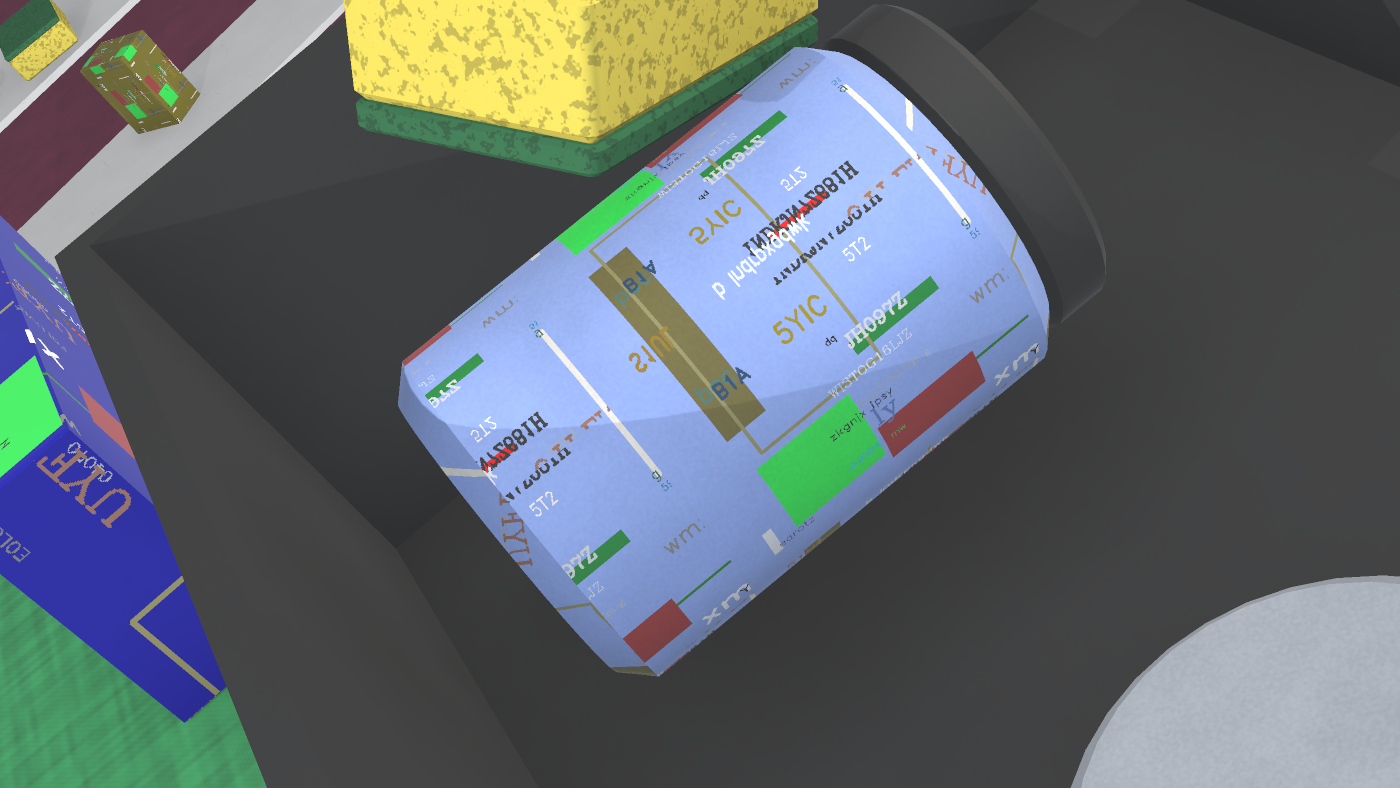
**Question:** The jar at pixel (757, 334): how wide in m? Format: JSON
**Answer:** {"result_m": 0.078}

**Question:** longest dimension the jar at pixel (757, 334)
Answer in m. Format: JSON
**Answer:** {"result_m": 0.125}

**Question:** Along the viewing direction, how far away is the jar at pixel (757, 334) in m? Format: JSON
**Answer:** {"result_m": 0.345}

